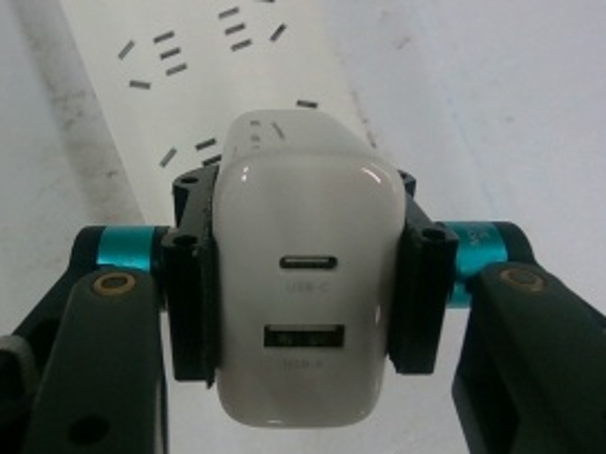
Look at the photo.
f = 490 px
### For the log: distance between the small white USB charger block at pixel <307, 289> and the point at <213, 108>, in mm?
Looks like 101 mm.

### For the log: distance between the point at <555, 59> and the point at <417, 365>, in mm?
Looks like 182 mm.

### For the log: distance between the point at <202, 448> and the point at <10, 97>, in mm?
Looks like 166 mm.

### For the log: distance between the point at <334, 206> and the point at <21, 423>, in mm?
Looks like 59 mm.

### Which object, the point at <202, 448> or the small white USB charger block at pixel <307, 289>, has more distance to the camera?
That's the point at <202, 448>.

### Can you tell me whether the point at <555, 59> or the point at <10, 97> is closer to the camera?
The point at <10, 97>.

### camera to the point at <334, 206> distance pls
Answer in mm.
Looks like 88 mm.

